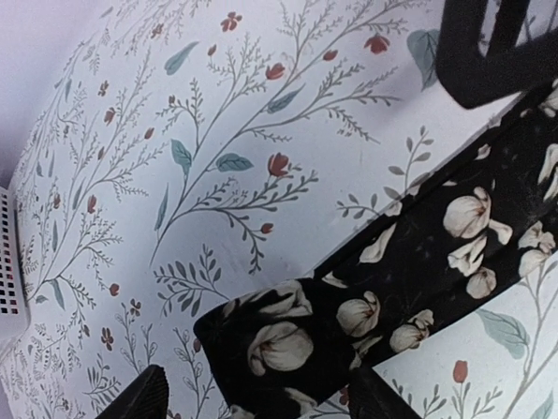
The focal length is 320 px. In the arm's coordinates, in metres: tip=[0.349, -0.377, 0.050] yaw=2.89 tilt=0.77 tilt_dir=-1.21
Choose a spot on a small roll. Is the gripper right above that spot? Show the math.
Small roll: at (284, 349)
Spot straight below the gripper: (258, 382)
Gap right in the picture ≈ 0.013 m
Gap up in the picture ≈ 0.014 m
Picture right, in the arm's axes = (cos(yaw), sin(yaw)) = (cos(2.89), sin(2.89)) = (-0.969, 0.249)
Picture up, in the arm's axes = (-sin(yaw), cos(yaw)) = (-0.249, -0.969)
Move = gap right · picture right + gap up · picture up = 0.013 · (-0.969, 0.249) + 0.014 · (-0.249, -0.969) = (-0.016, -0.010) m
Target = tip + move = (0.349, -0.377) + (-0.016, -0.010) = (0.333, -0.387) m
Length of the move = √((-0.016)² + (-0.010)²) = 0.019 m
Lined up (within 0.02 m)? 0.019 < 0.02, so yes
